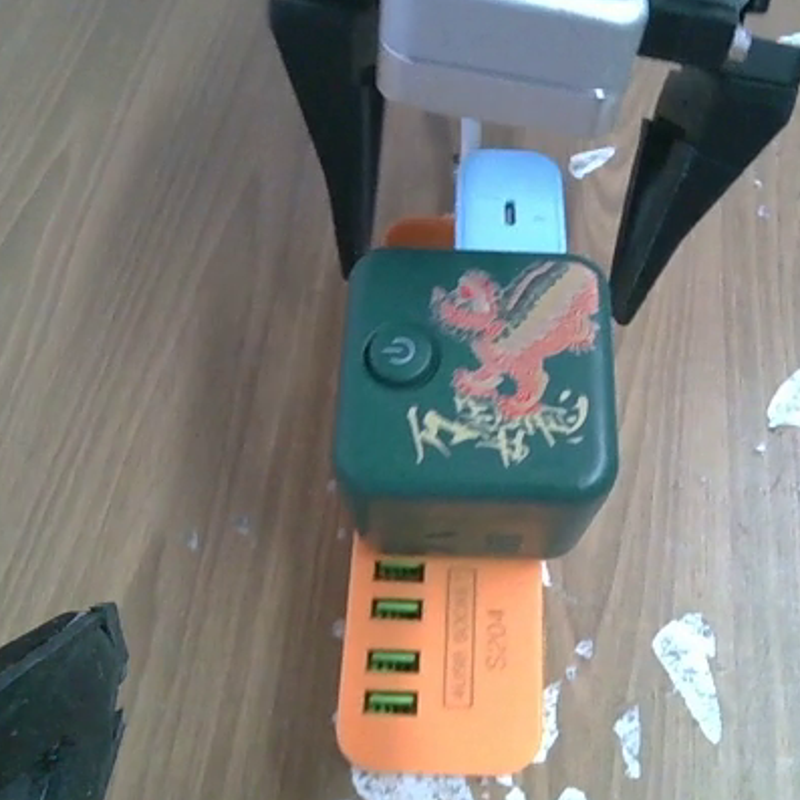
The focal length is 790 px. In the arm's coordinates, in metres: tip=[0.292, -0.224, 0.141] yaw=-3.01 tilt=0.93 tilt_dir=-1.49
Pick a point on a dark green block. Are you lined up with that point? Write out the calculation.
Dark green block: pixel (474, 436)
Where the gripper would land if lowered vertically: (464, 720)
Offset right in the image ≈ 0.000 m
Offset up in the image ≈ 0.046 m
Image right, in the arm's axes = (cos(yaw), sin(yaw)) = (cos(-3.01), sin(-3.01)) = (-0.991, -0.131)
Image up, in the arm's axes = (-sin(yaw), cos(yaw)) = (0.131, -0.991)
Move = offset right × image right + offset up × image up = 0.000 × (-0.991, -0.131) + 0.046 × (0.131, -0.991) = (0.006, -0.046) m
Target = tip + move = (0.292, -0.224) + (0.006, -0.046) = (0.298, -0.270) m
Length of the move = √(0.006² + (-0.046)²) = 0.046 m
Lined up (within 0.02 m)? 0.046 ≥ 0.02, so no
